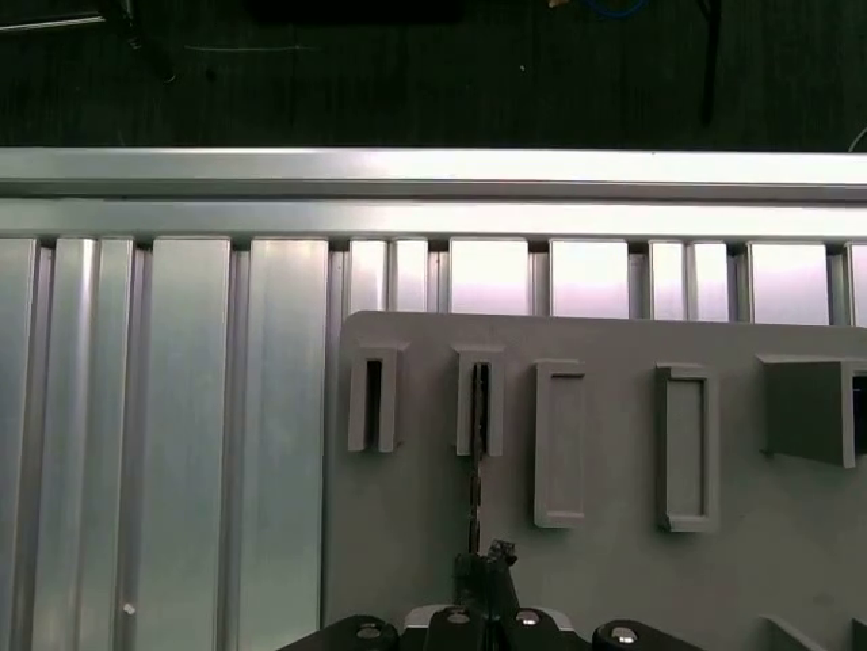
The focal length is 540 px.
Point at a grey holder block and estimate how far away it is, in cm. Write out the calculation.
Pixel: (687, 389)
Endpoints: (688, 365), (688, 530)
Apparent size = 530 − 365 = 165 px
Real size ≈ 5.8 cm
Depth = focal length × real size / apparent size = 540 × 5.8 / 165 = 19.0 cm
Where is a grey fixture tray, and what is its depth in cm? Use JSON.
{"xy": [675, 478], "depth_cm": 19.0}
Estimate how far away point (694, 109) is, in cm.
102.1
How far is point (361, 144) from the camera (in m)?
1.022
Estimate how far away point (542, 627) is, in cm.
11.3
